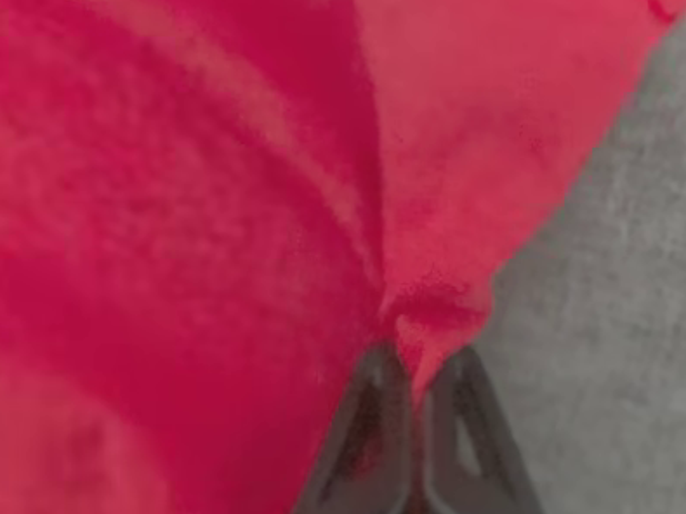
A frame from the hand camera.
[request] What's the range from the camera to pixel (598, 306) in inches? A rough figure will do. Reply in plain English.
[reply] The camera is 5 in from pixel (598, 306).
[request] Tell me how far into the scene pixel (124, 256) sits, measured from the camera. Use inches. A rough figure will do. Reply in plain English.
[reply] Close to 5 in.
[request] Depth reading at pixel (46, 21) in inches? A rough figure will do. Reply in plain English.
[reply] 5 in.
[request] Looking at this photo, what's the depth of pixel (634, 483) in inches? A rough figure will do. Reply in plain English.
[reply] It's about 5 in away.
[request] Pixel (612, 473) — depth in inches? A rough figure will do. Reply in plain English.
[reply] Approximately 5 in.
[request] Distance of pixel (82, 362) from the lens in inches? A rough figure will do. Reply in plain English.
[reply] It's roughly 5 in from the lens.
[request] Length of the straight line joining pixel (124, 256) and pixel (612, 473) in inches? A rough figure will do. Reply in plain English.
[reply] approx 3 in
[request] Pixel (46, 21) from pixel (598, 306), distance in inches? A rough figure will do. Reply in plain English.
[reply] It comes to 3 in.
